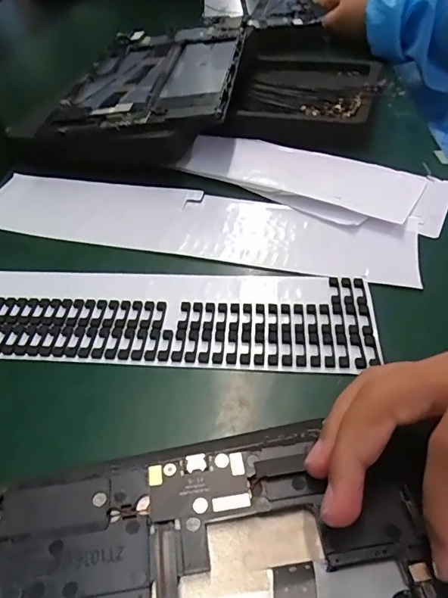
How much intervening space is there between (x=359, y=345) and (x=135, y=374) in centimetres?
11.3

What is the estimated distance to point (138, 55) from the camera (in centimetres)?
44.8

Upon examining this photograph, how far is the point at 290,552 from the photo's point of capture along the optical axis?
153 mm

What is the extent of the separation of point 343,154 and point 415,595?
30.2cm

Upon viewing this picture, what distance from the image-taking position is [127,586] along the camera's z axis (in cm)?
14.5

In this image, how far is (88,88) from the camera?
411 millimetres

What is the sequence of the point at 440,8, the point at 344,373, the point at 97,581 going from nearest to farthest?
the point at 97,581 → the point at 344,373 → the point at 440,8

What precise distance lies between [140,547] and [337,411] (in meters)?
0.08

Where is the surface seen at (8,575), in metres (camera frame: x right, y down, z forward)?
(-0.071, 0.091, 0.149)

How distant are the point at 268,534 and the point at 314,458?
0.100 ft

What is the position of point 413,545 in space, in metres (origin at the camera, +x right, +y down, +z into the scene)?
(0.063, 0.082, 0.151)

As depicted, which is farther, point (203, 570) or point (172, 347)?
point (172, 347)

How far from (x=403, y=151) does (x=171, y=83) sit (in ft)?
0.69

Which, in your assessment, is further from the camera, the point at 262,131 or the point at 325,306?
the point at 262,131

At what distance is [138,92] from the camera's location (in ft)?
1.24

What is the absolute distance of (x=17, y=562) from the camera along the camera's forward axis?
0.15 m

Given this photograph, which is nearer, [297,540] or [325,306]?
[297,540]

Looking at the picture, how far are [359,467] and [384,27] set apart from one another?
1.648ft

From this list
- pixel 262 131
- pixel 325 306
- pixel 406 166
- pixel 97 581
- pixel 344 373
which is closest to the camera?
pixel 97 581

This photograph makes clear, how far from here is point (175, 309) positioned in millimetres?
252

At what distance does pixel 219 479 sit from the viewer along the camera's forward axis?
16.8 cm

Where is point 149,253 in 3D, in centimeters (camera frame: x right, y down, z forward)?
(-4.7, -2.9, 28.9)

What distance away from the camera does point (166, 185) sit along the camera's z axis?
337mm
